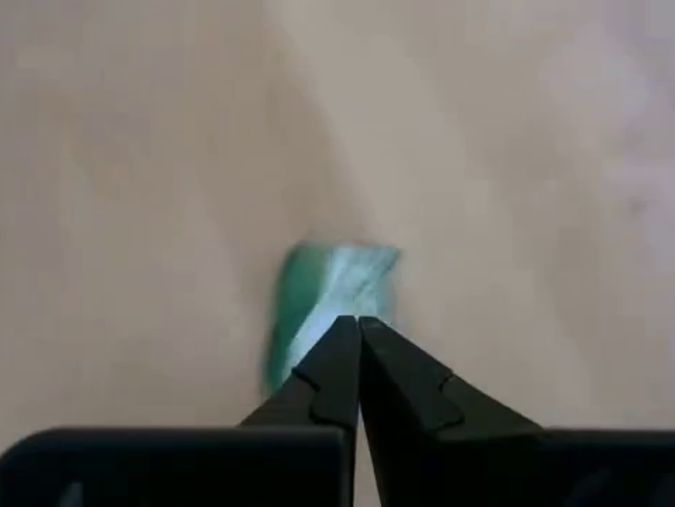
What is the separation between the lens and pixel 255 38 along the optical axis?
0.17 m

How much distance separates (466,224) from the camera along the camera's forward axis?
0.17 meters

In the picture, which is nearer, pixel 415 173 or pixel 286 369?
pixel 286 369

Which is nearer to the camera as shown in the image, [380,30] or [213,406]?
[213,406]

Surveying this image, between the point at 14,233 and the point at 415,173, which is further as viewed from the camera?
the point at 415,173

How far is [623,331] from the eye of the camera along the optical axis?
0.536 ft

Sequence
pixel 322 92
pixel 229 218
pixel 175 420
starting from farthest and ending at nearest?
pixel 322 92 > pixel 229 218 > pixel 175 420

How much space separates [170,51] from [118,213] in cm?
6.7

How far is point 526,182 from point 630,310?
0.06 metres

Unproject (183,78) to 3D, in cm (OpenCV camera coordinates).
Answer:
(-5.6, -6.4, 16.3)

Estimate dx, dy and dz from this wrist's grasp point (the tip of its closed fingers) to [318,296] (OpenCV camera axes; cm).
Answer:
(-1.0, -0.5, 3.5)

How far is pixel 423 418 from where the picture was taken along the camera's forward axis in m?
0.06

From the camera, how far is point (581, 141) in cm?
18.8

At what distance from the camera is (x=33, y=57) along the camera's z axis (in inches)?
6.07

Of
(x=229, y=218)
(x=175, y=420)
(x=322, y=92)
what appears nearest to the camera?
(x=175, y=420)

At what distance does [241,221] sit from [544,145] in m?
0.12

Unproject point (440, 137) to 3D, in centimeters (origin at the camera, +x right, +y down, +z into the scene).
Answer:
(3.9, -4.4, 17.6)

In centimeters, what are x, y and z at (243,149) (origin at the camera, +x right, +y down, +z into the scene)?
(-3.3, -3.6, 15.8)

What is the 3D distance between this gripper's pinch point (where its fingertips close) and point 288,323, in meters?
0.04

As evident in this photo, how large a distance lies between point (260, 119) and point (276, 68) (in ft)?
0.08

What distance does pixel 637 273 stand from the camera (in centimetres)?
17.2

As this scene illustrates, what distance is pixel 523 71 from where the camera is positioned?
0.20 metres

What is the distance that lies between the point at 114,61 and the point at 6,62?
0.04 meters

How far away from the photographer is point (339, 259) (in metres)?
0.15

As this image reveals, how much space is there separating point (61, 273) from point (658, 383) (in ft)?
0.65

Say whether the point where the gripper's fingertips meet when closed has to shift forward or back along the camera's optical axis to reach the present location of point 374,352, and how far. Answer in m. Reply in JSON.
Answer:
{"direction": "back", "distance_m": 0.025}

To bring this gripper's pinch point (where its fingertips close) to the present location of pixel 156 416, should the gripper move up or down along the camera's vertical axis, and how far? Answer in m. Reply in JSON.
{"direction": "down", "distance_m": 0.027}
